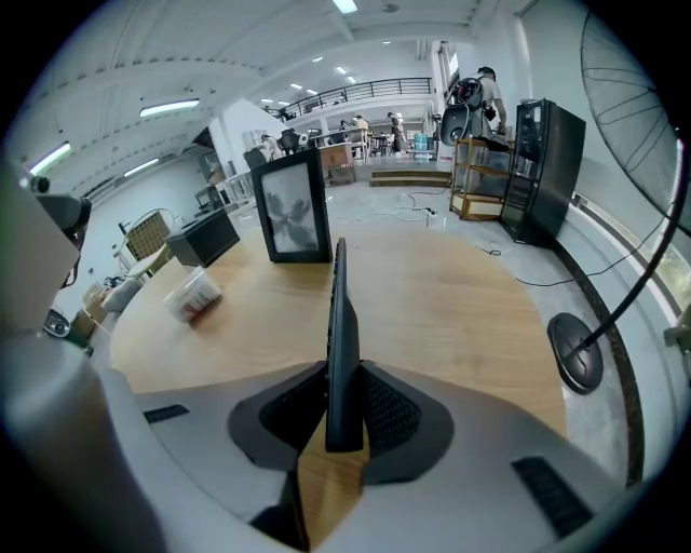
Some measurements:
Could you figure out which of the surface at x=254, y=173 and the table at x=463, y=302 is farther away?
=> surface at x=254, y=173
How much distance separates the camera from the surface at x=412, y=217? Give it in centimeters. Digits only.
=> 137.9
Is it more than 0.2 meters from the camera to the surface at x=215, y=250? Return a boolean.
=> True
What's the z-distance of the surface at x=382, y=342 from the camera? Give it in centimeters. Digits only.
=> 13.9
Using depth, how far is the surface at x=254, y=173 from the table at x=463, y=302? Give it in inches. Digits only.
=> 12.7
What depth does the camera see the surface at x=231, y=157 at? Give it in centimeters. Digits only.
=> 326.2
